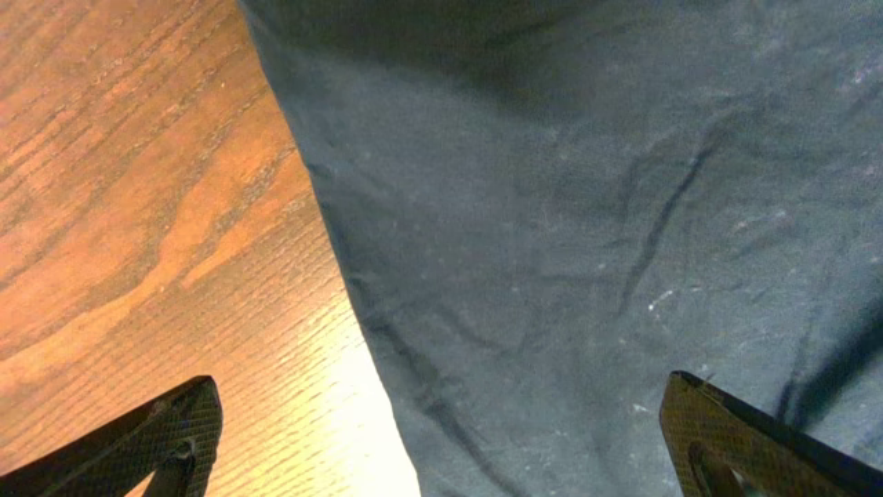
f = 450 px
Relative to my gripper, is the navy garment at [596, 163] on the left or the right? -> right
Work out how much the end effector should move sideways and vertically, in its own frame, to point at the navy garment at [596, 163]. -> right 6.0 cm; up 3.0 cm
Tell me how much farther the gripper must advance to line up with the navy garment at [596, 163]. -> 9.5 cm
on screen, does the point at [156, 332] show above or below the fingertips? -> above
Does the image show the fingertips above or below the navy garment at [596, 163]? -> below
